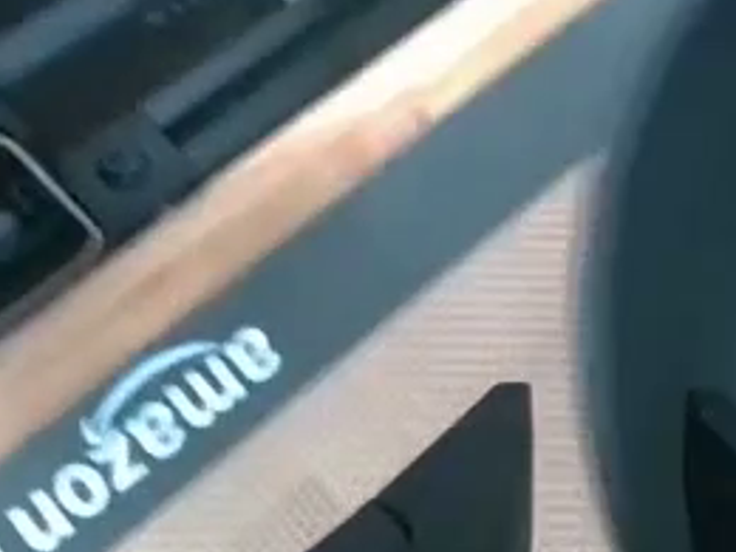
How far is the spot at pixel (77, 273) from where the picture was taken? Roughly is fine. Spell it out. seventeen centimetres
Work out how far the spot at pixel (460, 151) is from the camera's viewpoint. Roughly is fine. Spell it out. seventeen centimetres
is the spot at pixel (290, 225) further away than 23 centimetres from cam no
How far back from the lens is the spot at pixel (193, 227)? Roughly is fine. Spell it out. seventeen centimetres
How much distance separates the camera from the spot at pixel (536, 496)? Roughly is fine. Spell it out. fifteen centimetres
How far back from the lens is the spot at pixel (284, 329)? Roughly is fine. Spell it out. seventeen centimetres
